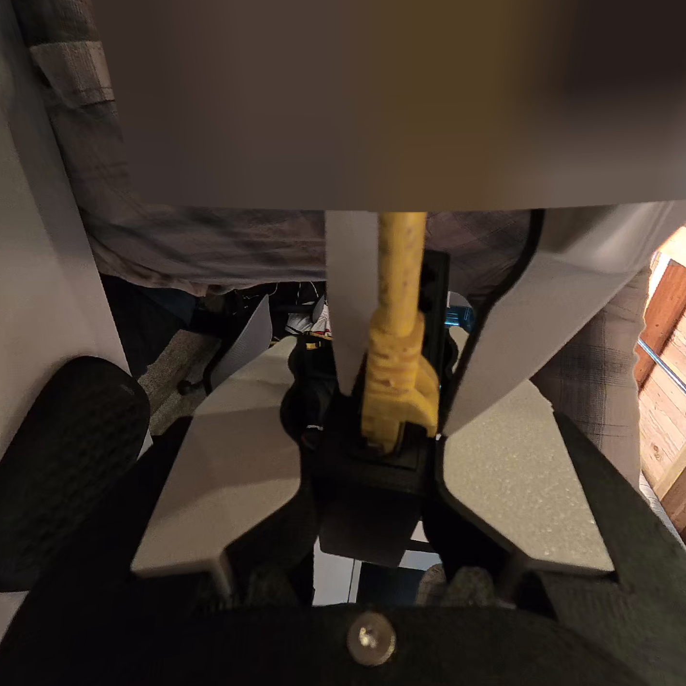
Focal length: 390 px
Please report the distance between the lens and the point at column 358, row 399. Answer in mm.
About 83 millimetres
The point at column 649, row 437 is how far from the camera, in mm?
About 3409 millimetres
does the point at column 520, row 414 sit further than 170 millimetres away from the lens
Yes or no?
No
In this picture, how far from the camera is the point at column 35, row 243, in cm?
About 30.8 centimetres
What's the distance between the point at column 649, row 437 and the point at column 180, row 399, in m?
About 4.030 metres
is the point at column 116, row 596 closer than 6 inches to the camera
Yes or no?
Yes
